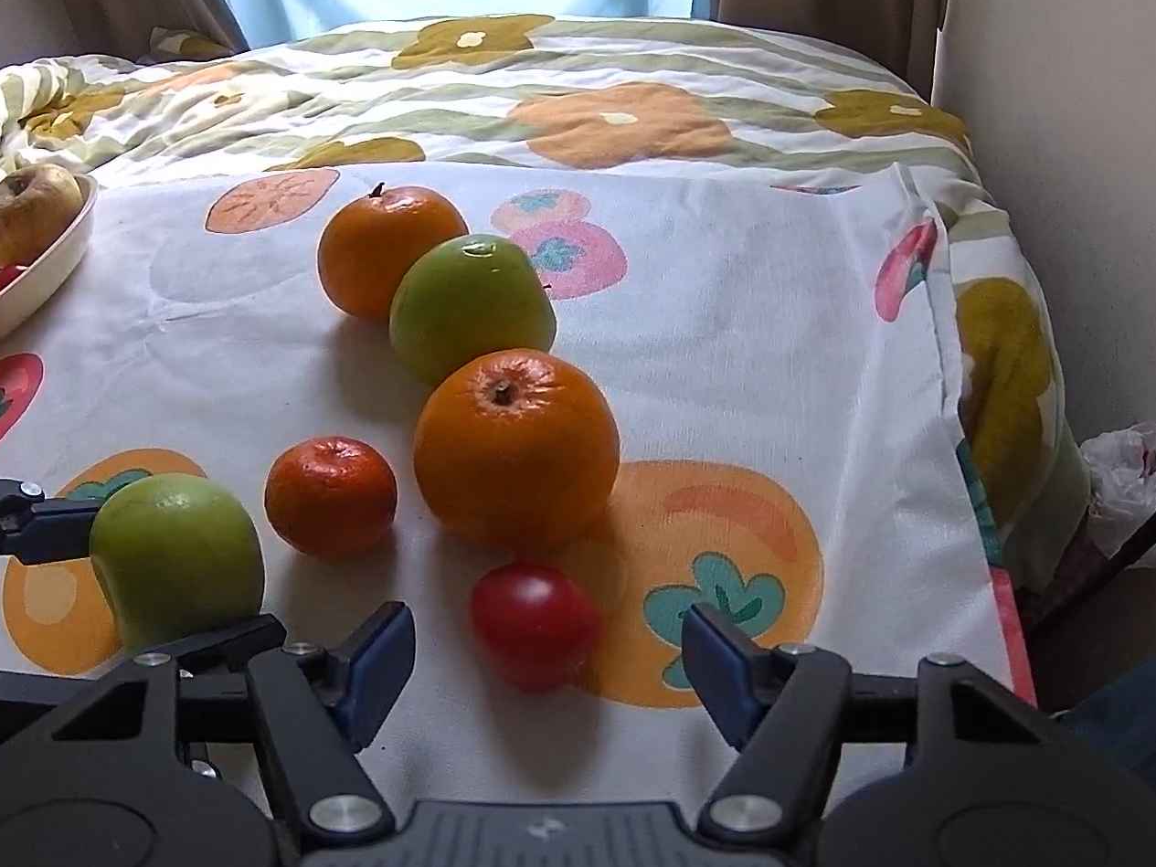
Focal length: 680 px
(1) If you trim the photo inward from its left edge, which gets cut off first, the mandarin seen at [332, 492] or the small red tomato seen at [535, 634]?
Solution: the mandarin
(2) Hit the mandarin seen at [332, 492] from its right side, as seen in the image: would it move toward the picture's middle?
Solution: no
